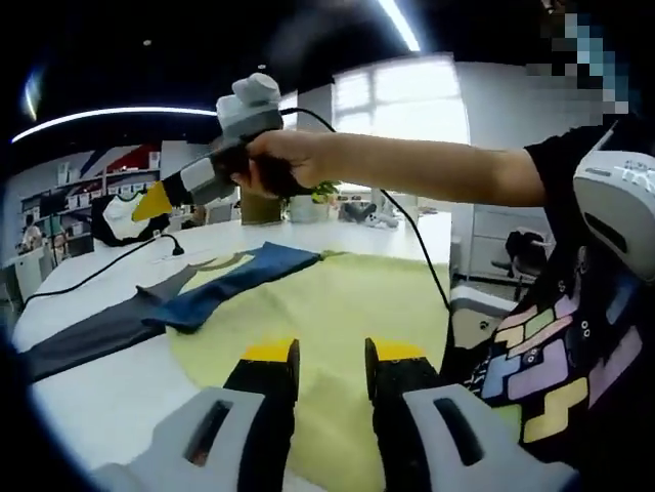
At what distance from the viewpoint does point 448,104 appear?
1.786m

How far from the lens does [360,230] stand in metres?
0.774

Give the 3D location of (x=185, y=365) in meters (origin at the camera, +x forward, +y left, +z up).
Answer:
(0.129, 0.127, -0.104)

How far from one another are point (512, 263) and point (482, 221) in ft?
3.148

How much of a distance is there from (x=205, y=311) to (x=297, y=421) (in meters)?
0.178

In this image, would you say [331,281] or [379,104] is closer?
[331,281]

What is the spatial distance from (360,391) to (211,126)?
224.11 inches

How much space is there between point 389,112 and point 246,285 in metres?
2.639

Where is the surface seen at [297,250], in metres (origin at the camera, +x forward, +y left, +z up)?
(0.467, 0.082, -0.016)

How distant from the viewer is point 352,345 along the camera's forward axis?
17.3 cm

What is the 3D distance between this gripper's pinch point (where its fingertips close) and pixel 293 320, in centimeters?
10.4

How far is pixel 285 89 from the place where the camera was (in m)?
2.868

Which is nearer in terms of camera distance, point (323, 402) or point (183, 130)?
point (323, 402)

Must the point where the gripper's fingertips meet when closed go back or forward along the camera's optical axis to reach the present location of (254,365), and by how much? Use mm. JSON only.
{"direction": "back", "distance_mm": 47}

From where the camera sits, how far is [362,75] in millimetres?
2225

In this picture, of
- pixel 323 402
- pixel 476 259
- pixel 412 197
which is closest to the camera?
pixel 323 402

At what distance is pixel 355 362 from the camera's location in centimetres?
15.3

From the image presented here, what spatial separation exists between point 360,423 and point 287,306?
0.551 ft

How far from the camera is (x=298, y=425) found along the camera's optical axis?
0.093m

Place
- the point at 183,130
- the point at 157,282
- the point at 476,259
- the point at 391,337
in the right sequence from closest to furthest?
the point at 391,337, the point at 157,282, the point at 476,259, the point at 183,130

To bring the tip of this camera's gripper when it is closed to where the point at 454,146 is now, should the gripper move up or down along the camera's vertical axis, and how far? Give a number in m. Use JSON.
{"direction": "up", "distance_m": 0.166}

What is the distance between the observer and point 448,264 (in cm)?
36.7

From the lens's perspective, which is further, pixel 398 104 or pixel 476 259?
pixel 398 104

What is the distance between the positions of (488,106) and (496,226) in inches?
51.02

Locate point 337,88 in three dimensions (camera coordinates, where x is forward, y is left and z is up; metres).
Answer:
(2.480, -0.032, 2.185)

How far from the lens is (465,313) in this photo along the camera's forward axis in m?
0.367

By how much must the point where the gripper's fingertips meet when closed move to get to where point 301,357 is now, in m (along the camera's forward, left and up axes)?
(0.035, 0.025, -0.043)
